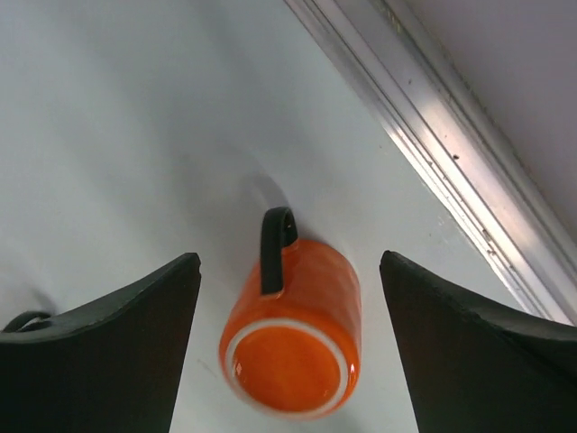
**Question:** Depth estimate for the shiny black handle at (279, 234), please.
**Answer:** 20.9 cm

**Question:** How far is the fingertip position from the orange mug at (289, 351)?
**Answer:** 7.0 cm

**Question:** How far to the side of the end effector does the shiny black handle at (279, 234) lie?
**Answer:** Left 0.6 cm

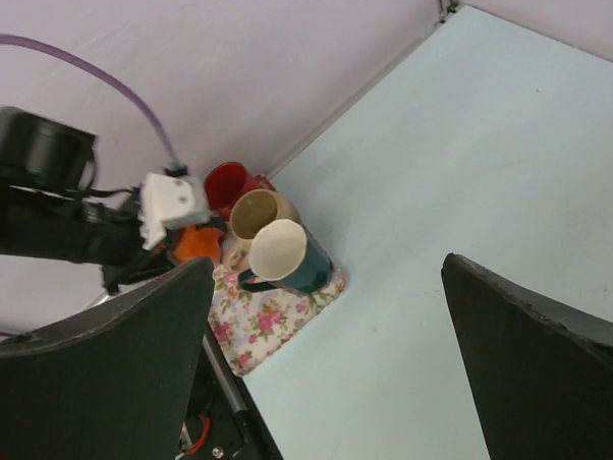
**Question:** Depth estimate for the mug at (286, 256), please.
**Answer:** 51.6 cm

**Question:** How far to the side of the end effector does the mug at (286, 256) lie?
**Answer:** Left 5.5 cm

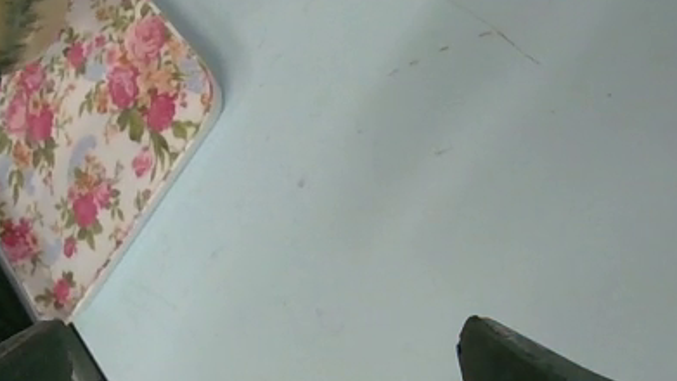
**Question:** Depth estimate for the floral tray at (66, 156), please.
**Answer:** 46.7 cm

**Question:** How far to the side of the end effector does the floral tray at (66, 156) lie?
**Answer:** Left 13.8 cm

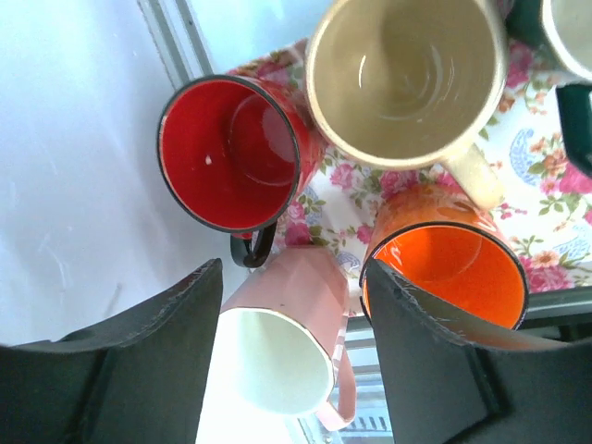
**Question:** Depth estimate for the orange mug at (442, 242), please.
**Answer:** 26.6 cm

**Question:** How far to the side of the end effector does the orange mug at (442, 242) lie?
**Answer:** Right 10.8 cm

